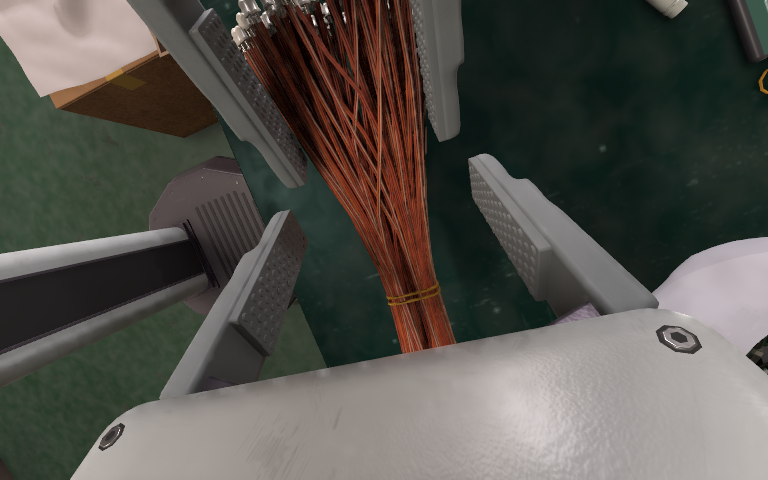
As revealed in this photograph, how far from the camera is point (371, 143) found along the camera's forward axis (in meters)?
0.14

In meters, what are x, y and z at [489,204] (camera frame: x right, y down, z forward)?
(0.042, -0.014, 0.110)

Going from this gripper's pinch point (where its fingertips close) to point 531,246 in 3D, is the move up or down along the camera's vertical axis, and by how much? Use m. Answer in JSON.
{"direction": "down", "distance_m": 0.022}

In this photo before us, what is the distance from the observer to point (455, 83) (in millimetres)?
112

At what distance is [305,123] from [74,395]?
6.634 feet

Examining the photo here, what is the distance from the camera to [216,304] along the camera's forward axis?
95mm

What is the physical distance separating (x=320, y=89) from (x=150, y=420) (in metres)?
0.14

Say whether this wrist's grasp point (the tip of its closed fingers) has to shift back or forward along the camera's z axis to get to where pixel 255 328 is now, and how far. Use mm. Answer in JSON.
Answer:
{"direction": "back", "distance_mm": 50}

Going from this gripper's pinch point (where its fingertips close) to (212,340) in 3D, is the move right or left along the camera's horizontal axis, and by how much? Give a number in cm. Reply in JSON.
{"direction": "left", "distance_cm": 4.9}

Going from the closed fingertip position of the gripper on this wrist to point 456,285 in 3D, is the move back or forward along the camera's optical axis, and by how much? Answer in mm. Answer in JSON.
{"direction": "forward", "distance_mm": 130}

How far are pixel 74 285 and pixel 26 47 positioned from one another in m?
0.60

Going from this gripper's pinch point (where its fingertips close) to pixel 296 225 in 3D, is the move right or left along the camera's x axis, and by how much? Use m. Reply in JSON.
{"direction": "left", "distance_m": 0.044}

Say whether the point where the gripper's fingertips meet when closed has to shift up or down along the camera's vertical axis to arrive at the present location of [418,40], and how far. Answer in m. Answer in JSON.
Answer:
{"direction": "up", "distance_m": 0.060}

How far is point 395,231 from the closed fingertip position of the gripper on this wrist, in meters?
0.02

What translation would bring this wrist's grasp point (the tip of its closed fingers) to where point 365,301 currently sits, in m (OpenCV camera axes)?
(-0.018, 0.084, 0.142)

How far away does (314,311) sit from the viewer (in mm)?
294

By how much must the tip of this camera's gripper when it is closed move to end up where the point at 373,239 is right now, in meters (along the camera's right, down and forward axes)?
(-0.005, 0.020, 0.017)

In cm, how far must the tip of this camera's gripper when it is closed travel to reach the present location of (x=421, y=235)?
3.2

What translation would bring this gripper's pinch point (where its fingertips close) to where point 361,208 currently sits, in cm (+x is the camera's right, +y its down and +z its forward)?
(-1.1, 0.3, 1.0)

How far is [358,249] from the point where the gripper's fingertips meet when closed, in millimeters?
138
